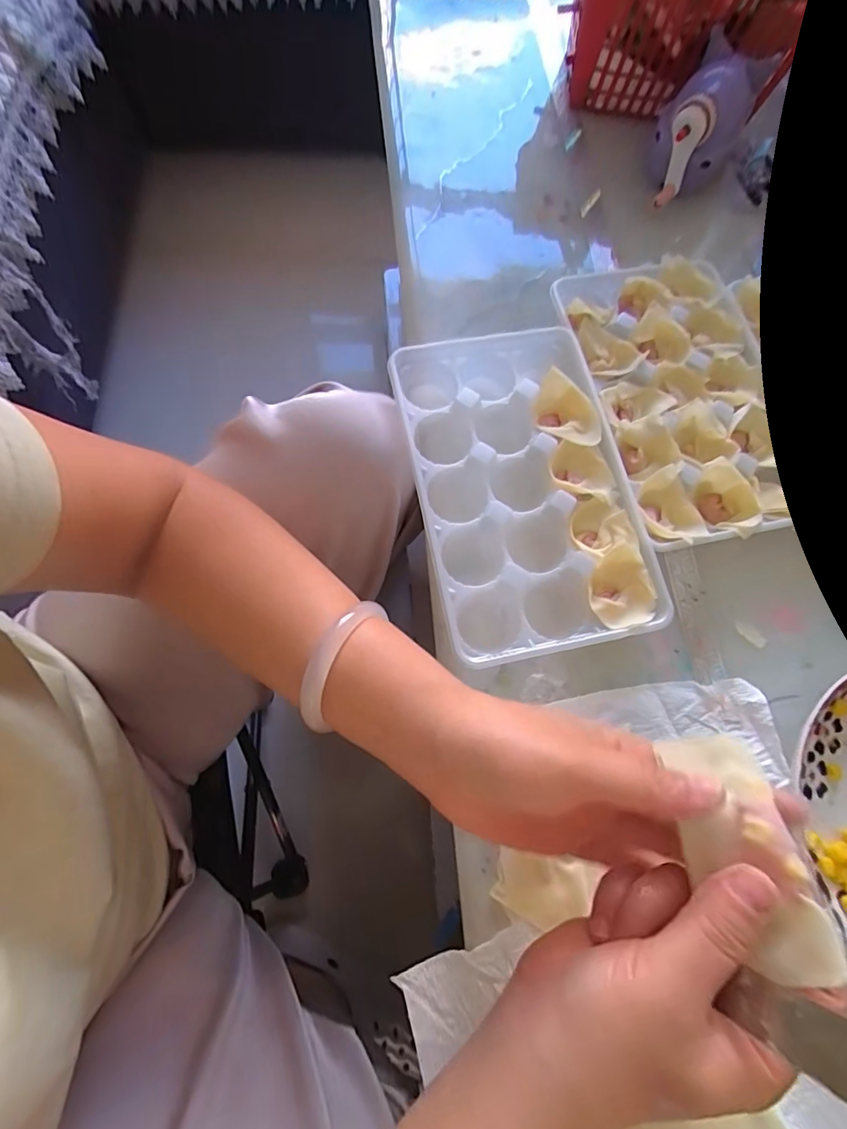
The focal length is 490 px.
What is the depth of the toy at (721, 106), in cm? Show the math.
Opposite edges: (737, 52), (656, 207)
Physical span ~ 14.9 cm
Span in the image = sqrt((737 - 656)**2 + (207 - 52)**2) = 175 px
Distance from the camera = focal length * physical span / span in the image = 490 * 14.9 / 175 = 41.7 cm
